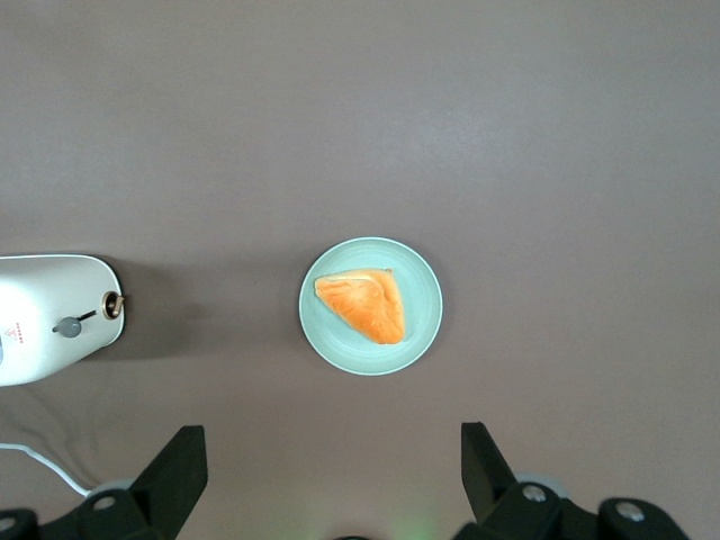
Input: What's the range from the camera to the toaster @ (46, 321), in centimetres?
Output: 48.2 centimetres.
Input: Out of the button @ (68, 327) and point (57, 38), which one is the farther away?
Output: Point (57, 38).
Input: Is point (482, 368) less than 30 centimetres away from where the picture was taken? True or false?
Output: False.
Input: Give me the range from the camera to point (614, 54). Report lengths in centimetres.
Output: 56.8 centimetres.
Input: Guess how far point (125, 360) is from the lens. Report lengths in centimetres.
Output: 65.0 centimetres.
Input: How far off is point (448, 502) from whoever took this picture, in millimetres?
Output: 688 millimetres.
